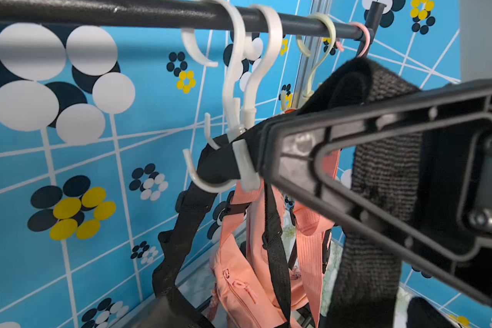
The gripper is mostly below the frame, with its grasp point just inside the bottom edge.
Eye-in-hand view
Q1. How much should the hand move in the plane perpendicular to the gripper's axis to point right at the white hook at (272, 16)? Use a full sentence.
A1. Lining the jaws up with the white hook at (272, 16) requires a translation of 0.01 m to the left and 0.09 m up.

Q2. How far ahead of the fingertips, along the approach axis, is the white hook at (272, 16)? Use a full sentence.
A2. The approach depth from the fingertips to the white hook at (272, 16) is about 0.17 m.

